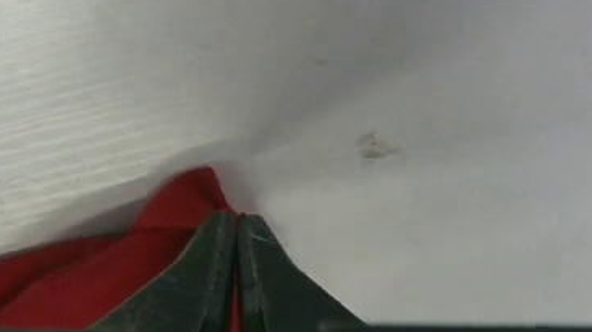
**Question:** Is the red cloth located at (54, 285) right of the gripper or left of it?
**Answer:** left

